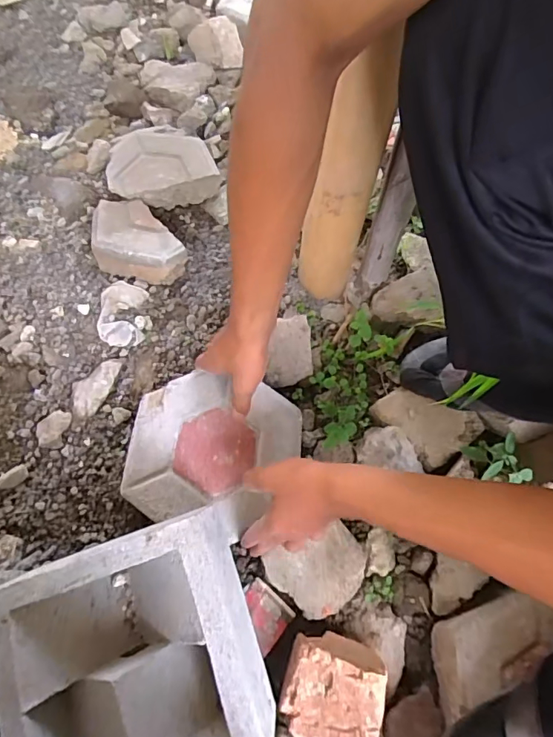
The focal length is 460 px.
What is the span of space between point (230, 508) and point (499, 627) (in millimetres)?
310

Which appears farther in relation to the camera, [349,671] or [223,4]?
[223,4]

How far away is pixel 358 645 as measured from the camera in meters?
0.51

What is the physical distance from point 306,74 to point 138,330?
0.44 meters

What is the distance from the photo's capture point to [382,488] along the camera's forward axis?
382mm

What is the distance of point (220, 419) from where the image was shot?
1.834 ft

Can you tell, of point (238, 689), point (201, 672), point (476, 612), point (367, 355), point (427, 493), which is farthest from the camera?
point (367, 355)

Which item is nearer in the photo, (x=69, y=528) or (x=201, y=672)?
(x=201, y=672)

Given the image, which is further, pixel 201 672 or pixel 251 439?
pixel 251 439

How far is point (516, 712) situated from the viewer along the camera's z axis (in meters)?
0.44

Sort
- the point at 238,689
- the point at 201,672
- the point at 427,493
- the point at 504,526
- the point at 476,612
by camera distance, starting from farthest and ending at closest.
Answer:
the point at 476,612, the point at 201,672, the point at 238,689, the point at 427,493, the point at 504,526

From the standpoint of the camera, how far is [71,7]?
3.099ft

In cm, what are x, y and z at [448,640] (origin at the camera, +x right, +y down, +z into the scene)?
(18.2, 28.4, 51.8)

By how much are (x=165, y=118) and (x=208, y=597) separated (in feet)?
2.61

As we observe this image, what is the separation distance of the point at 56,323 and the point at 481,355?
1.791 feet

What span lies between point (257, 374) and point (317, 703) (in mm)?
316

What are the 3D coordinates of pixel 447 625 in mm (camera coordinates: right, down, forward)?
(187, 276, 531)

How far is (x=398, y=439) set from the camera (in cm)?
56.0

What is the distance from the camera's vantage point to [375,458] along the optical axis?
56.0cm

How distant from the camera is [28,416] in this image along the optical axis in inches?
23.71

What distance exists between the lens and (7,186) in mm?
731

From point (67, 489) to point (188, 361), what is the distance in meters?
0.21

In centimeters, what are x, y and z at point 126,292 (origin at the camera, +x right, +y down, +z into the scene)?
(-21.0, -10.8, 63.7)
